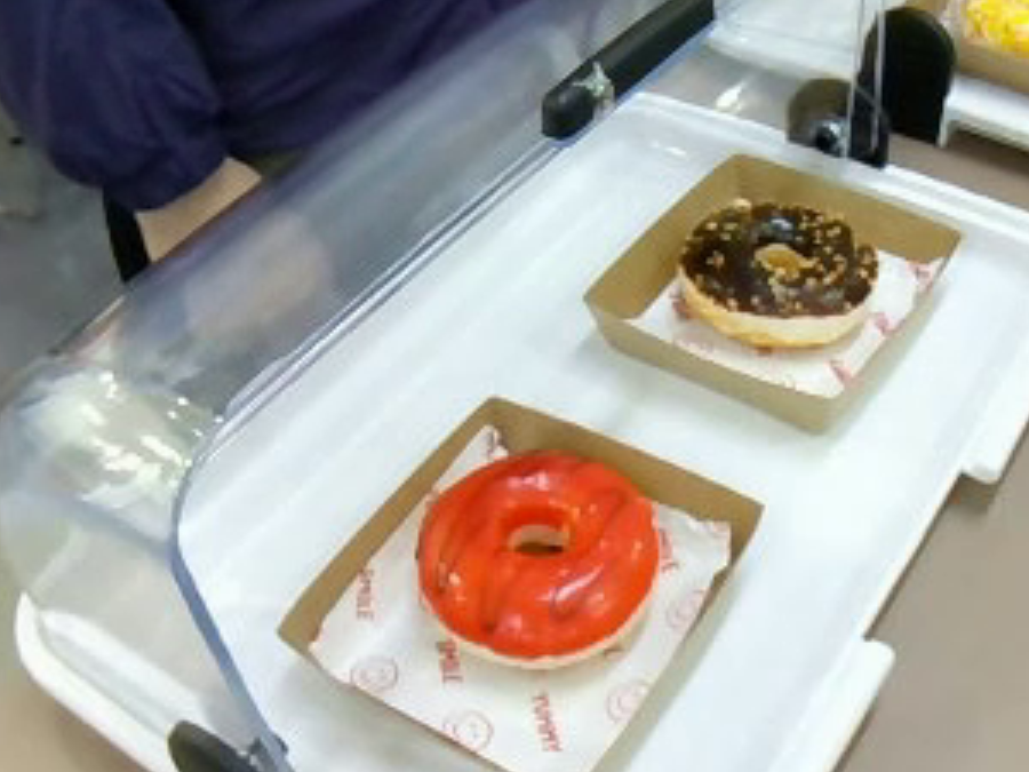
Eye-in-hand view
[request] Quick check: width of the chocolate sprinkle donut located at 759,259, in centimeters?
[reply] Roughly 9.2 cm.
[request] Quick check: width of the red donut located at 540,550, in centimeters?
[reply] Roughly 8.8 cm.
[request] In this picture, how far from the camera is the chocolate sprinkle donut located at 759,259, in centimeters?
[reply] It's 57.8 cm away.
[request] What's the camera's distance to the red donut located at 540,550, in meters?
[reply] I'd estimate 0.468 m.
